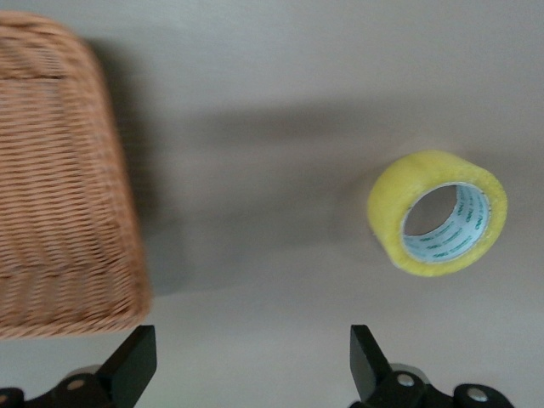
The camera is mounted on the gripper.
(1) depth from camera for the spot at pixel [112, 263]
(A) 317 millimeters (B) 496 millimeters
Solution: (A)
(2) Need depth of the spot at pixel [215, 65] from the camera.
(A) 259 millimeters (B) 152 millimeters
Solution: (A)
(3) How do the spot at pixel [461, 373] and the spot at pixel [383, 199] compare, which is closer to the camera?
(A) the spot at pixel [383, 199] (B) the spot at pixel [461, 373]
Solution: (A)
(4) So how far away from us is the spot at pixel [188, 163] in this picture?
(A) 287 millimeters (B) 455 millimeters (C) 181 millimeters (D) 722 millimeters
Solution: (A)
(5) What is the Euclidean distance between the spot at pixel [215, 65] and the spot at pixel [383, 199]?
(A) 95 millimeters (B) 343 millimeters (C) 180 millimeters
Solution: (C)
